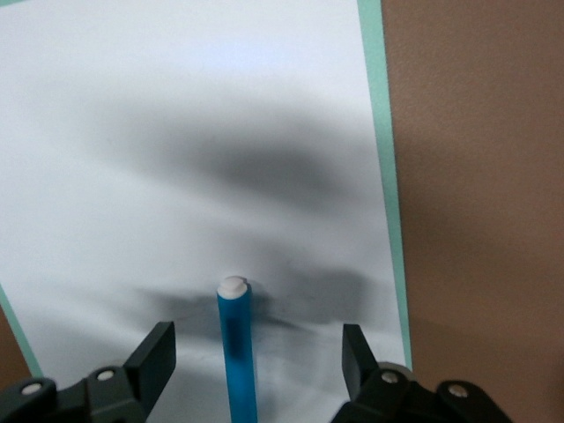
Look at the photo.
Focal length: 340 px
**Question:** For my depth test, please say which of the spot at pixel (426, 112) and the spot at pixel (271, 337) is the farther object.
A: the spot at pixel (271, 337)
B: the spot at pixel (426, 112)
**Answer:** A

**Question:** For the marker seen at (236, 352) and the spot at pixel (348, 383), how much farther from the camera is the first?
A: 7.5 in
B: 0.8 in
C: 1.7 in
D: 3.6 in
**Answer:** C

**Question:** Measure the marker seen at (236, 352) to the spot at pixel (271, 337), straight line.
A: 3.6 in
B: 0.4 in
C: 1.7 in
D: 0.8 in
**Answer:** D

